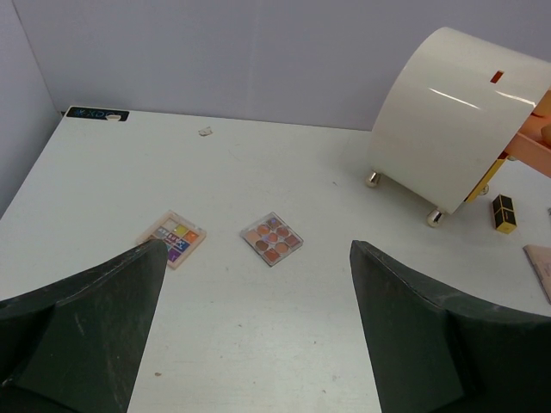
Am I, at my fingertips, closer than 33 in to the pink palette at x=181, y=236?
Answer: Yes.
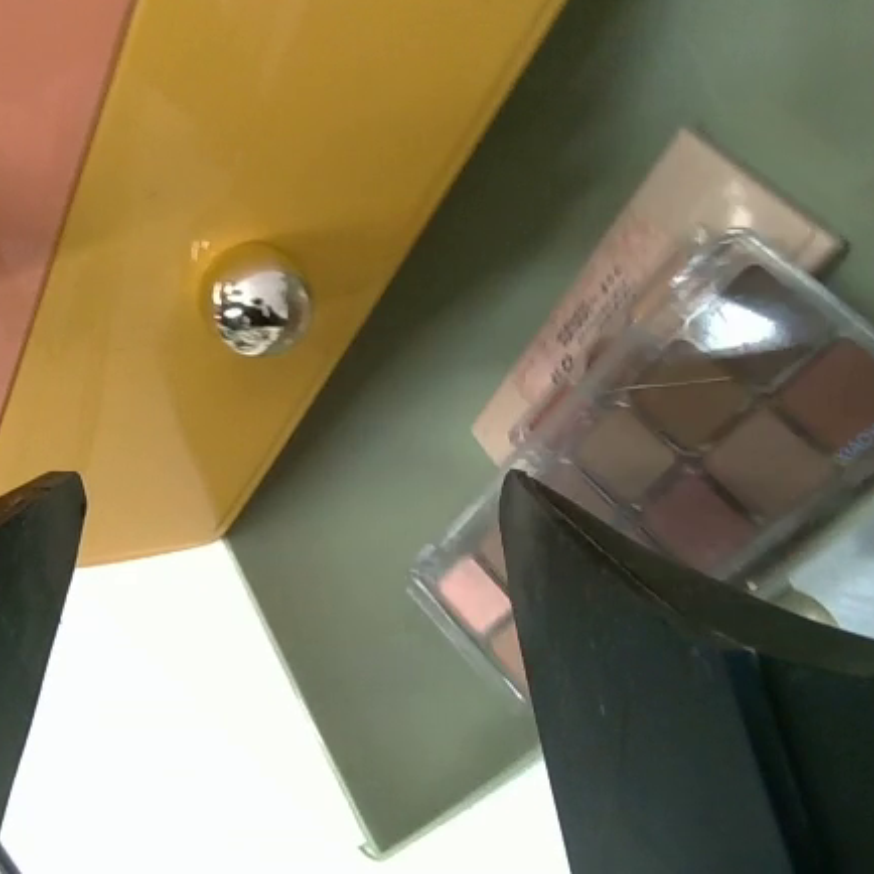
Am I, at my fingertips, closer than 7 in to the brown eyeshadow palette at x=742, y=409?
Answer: Yes.
